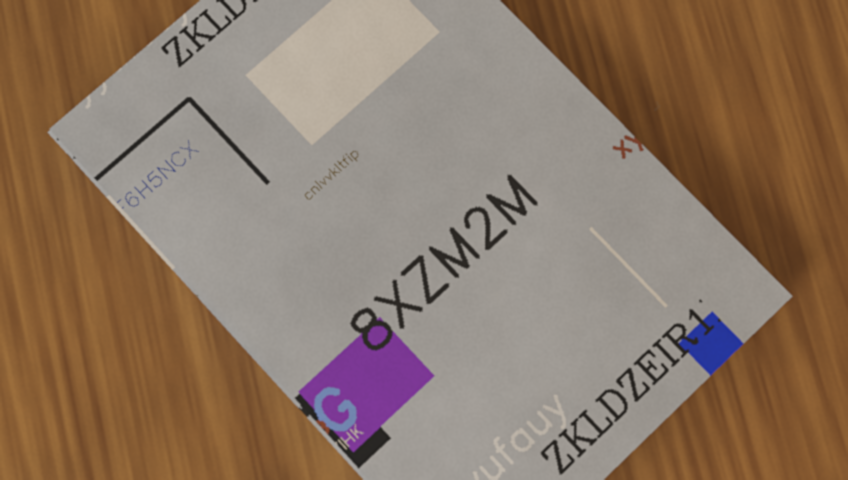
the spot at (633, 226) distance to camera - 385 mm
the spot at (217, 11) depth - 396 mm
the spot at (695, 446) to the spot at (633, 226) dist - 66 mm
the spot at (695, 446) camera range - 389 mm
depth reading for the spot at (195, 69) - 392 mm
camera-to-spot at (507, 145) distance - 389 mm
